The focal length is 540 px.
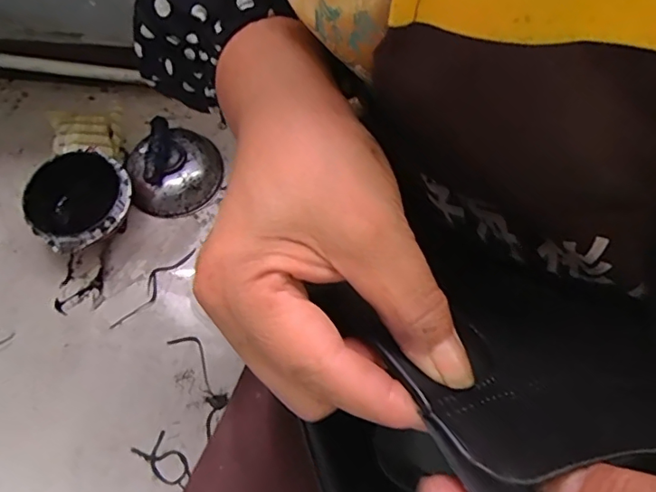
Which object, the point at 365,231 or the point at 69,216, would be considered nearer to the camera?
the point at 365,231

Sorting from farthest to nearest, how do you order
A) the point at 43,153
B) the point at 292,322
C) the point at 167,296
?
the point at 43,153
the point at 167,296
the point at 292,322

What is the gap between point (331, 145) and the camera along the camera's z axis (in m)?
0.178

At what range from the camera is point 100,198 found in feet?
2.648

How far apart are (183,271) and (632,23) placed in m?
0.690

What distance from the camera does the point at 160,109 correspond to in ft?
2.885

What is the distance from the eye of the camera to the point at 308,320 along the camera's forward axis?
167 millimetres

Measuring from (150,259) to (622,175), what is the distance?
2.299 ft

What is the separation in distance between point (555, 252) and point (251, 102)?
0.470ft

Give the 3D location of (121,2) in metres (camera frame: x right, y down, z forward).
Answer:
(-0.300, -0.355, 0.820)

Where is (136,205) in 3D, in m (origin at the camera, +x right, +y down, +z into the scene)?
(-0.274, -0.057, 0.792)

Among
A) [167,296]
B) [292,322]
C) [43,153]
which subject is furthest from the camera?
[43,153]

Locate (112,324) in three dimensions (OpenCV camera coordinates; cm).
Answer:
(-29.0, 10.7, 74.2)

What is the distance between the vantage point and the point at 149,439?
26.72 inches

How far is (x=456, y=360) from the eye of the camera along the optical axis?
17.1cm

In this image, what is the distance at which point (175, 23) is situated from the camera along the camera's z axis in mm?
244

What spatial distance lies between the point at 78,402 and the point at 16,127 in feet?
1.613

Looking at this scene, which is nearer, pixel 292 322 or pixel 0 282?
pixel 292 322

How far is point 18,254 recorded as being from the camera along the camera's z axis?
803 millimetres

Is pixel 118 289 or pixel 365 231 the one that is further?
pixel 118 289

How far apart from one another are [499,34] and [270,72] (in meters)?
0.093

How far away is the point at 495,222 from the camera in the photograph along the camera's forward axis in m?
0.241

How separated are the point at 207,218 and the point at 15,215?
0.914 ft
